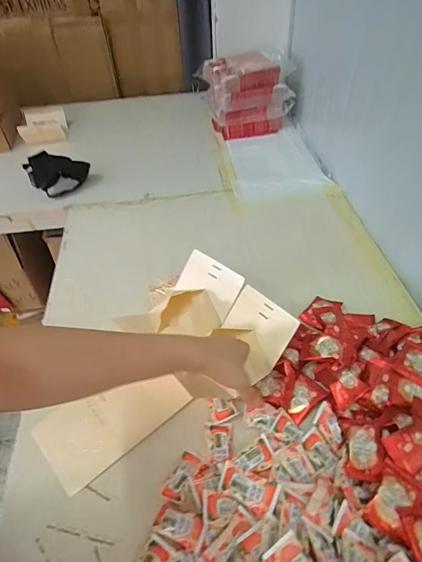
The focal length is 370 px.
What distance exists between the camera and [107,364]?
1.224ft

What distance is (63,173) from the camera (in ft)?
3.296

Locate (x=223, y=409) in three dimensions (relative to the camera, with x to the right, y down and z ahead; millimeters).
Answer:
(19, 192, 558)

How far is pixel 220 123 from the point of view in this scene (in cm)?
117.1

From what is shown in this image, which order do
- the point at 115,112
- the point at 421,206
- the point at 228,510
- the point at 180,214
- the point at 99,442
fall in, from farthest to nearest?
the point at 115,112 → the point at 421,206 → the point at 180,214 → the point at 99,442 → the point at 228,510

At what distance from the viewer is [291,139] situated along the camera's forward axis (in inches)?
45.20

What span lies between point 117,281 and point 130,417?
454 millimetres

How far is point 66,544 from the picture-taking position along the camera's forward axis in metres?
0.462

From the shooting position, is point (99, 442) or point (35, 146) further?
point (35, 146)

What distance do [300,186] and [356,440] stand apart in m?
0.672

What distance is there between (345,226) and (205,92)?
0.878 m

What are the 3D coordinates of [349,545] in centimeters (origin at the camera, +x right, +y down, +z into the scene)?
(15.3, 29.1, 41.1)

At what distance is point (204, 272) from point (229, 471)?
0.344 meters

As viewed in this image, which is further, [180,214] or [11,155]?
[11,155]

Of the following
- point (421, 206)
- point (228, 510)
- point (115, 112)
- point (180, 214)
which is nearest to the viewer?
point (228, 510)

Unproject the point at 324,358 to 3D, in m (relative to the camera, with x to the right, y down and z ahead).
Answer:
(0.179, 0.123, 0.590)

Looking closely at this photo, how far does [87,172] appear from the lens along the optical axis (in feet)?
3.333

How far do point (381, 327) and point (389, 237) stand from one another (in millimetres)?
567

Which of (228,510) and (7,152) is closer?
(228,510)

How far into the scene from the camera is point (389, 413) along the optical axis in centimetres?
51.8

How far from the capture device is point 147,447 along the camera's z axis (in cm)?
53.4

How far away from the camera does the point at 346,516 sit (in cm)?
43.1

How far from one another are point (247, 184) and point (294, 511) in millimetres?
768
